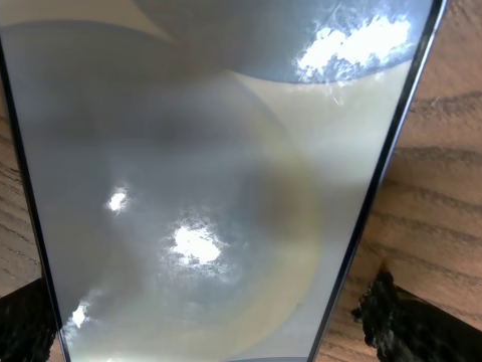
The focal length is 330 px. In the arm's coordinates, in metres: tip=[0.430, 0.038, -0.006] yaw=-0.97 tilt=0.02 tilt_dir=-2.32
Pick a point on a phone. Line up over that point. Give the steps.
Phone: at (208, 111)
Where the gripper would land: (215, 297)
Offset right in the picture ≈ -0.002 m
Offset up in the picture ≈ 0.055 m
Picture right, in the arm's axes = (cos(yaw), sin(yaw)) = (cos(-0.97), sin(-0.97)) = (0.565, -0.825)
Picture up, in the arm's axes = (-sin(yaw), cos(yaw)) = (0.825, 0.565)
Move = offset right × picture right + offset up × picture up = -0.002 × (0.565, -0.825) + 0.055 × (0.825, 0.565) = (0.044, 0.033) m
Target = tip + move = (0.430, 0.038) + (0.044, 0.033) = (0.474, 0.071) m
Length of the move = √(0.044² + 0.033²) = 0.055 m
Lined up to begin with (within 0.02 m)? 0.055 ≥ 0.02, so no
